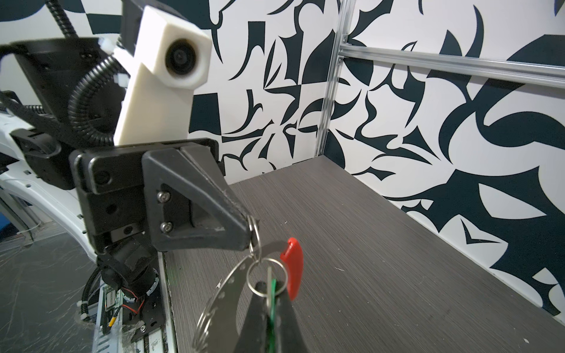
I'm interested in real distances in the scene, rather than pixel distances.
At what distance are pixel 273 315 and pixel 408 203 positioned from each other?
761 mm

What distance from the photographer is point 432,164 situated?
58.6 centimetres

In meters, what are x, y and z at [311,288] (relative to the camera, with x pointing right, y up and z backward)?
(0.096, -0.236, -0.452)

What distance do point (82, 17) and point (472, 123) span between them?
91.4 cm

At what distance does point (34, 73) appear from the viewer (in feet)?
0.458

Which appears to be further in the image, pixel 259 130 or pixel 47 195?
pixel 259 130

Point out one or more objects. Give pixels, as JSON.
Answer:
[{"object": "small split ring", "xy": [248, 282]}, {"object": "keyring", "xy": [292, 269]}]

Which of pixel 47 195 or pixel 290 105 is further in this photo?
pixel 290 105

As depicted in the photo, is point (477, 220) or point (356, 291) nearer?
point (356, 291)

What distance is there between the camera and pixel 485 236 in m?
0.517

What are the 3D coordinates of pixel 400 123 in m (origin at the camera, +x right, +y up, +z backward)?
(0.422, 0.166, -0.638)

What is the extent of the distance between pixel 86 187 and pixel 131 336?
1.294 ft

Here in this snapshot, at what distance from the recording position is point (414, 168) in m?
0.630

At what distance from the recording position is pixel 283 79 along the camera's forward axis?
2.336ft

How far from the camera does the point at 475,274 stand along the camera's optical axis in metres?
0.497

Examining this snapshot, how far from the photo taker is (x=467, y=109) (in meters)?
0.492

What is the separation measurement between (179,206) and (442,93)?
2.278ft

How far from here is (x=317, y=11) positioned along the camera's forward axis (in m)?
0.654
